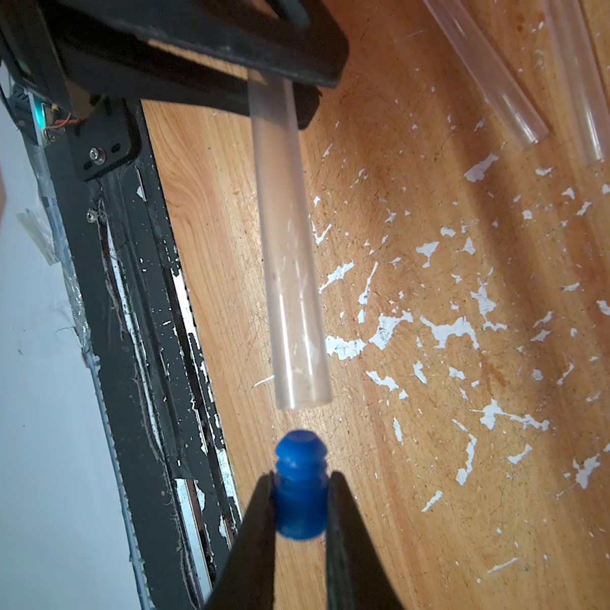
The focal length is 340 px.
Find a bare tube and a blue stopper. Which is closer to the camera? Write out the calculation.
Bare tube: pixel (490, 72), depth ≈ 20.6 cm
Blue stopper: pixel (300, 479), depth ≈ 8.5 cm
Depths: 8.5 < 20.6
Closer: blue stopper
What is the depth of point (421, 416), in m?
0.227
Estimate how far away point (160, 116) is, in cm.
28.8
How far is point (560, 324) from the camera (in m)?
0.200
